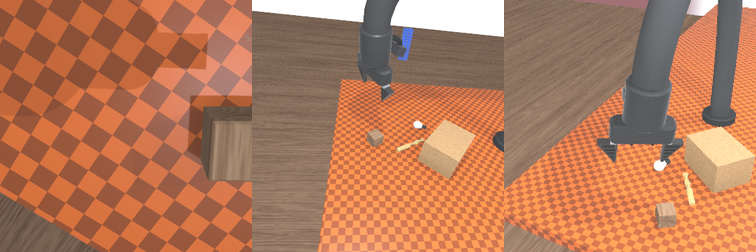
Query: How far is the point at (x=16, y=217) away from the cube at (x=239, y=144)?
Result: 49.1 inches.
Query: Would you say the cube at (x=239, y=144) lies more than 12 inches from where the camera is? Return a boolean.
Result: False
Query: In terms of distance from the camera, does the point at (x=41, y=192) exceed the point at (x=251, y=36)? Return a boolean.
Result: True
Query: How far does the point at (x=65, y=181) lie from the point of view of this shot?
Result: 9.7 inches.
Query: The point at (x=16, y=217) — depth?
Result: 52.2 inches.
